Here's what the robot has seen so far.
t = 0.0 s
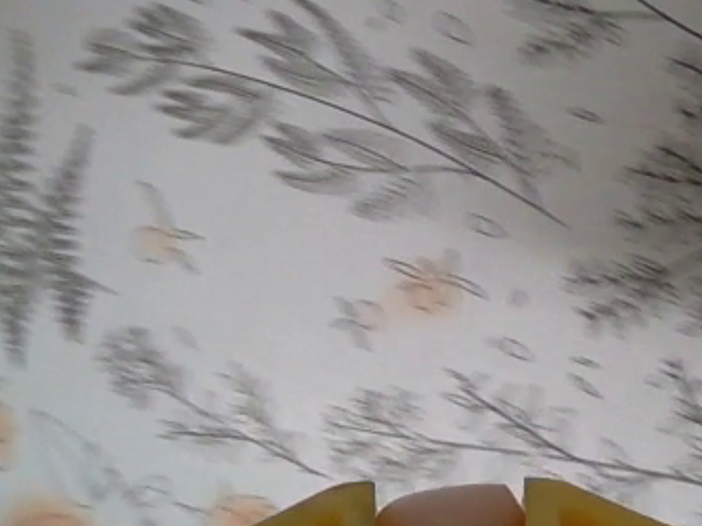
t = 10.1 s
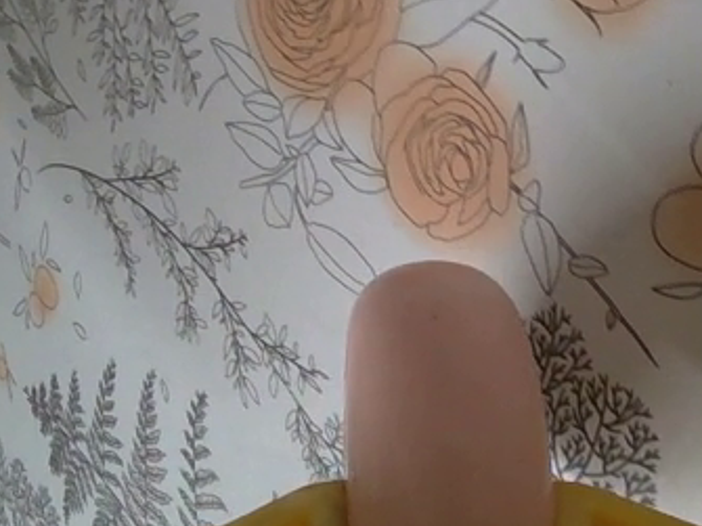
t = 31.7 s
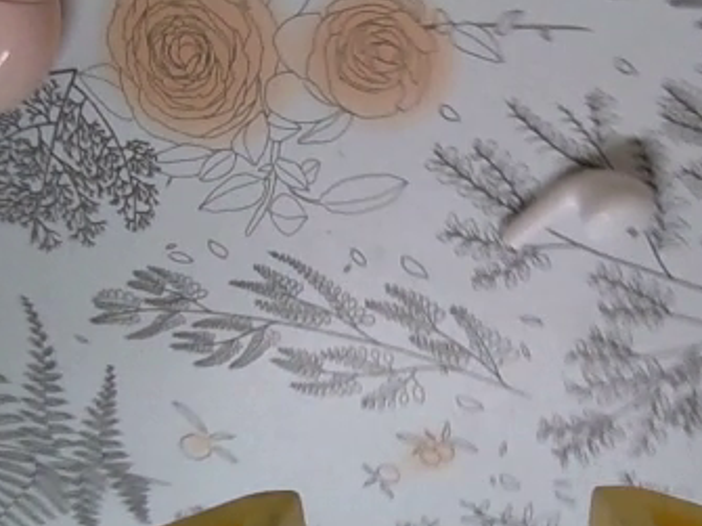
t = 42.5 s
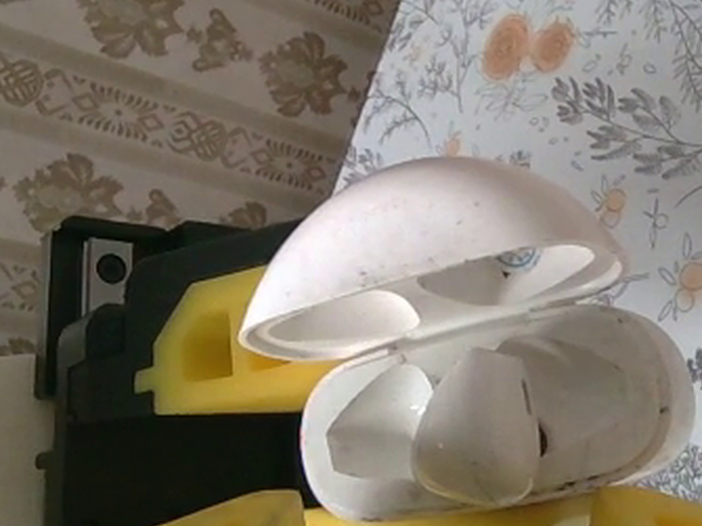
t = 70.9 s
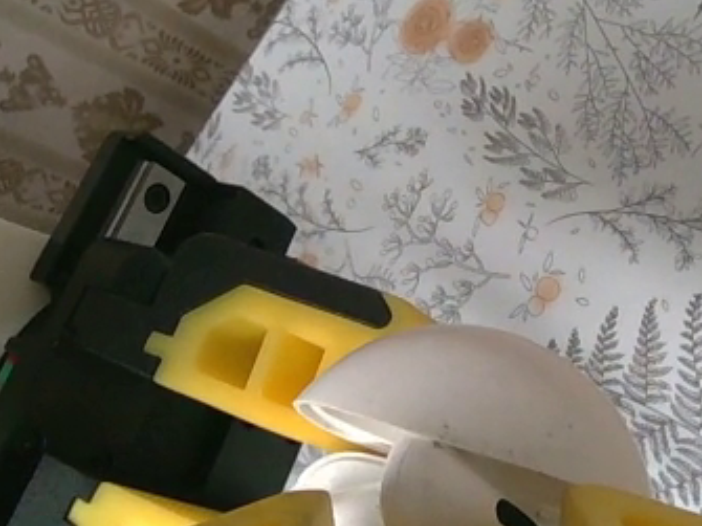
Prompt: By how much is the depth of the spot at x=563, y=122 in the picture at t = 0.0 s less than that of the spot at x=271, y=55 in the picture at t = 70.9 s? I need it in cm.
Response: 44.4 cm

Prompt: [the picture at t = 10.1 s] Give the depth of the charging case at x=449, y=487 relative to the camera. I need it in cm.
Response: approx. 7.8 cm

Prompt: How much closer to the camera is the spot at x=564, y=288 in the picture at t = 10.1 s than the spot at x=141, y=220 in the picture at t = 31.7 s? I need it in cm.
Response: 8.6 cm

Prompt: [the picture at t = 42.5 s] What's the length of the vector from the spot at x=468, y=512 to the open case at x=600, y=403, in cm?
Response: approx. 2.3 cm

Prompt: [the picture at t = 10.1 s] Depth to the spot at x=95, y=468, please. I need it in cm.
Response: approx. 22.8 cm

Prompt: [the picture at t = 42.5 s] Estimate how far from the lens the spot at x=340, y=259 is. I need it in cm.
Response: approx. 9.0 cm

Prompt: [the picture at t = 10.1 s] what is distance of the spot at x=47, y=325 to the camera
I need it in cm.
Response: approx. 23.6 cm

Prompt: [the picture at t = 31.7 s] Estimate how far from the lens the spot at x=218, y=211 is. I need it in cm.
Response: approx. 19.6 cm

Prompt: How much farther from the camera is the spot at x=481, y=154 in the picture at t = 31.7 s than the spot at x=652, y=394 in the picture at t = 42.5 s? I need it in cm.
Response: 8.7 cm

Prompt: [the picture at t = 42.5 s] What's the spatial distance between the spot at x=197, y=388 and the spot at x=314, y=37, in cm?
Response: approx. 55.1 cm

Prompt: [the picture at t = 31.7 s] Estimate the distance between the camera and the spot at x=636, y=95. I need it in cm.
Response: approx. 16.0 cm

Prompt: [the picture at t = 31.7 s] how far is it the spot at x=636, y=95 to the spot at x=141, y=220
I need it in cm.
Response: approx. 11.9 cm

